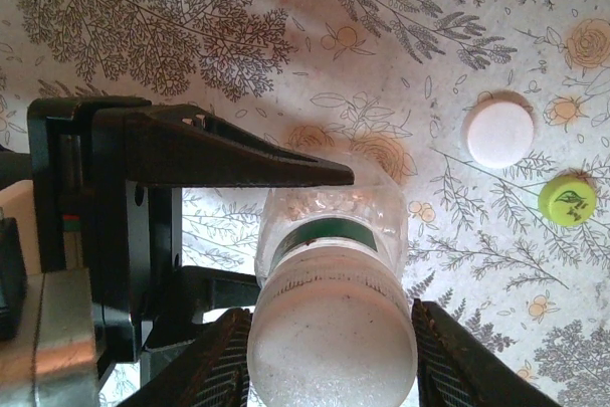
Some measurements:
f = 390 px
If the loose white cap at (x=499, y=131) were slid left in the camera's view with the gripper held still, would the two get closer?
[a] yes
[b] no
a
If I poke the yellow-green cap at (x=566, y=199) on its left side, will it slide toward the centre of the photo?
[a] yes
[b] no
b
Seen from the camera, would moving rightward make the gripper's sideways miss of the loose white cap at (x=499, y=131) worse?
[a] no
[b] yes
a
Which vertical edge of the picture, right or left, is nearest to the yellow-green cap at (x=566, y=199)?
[a] right
[b] left
a
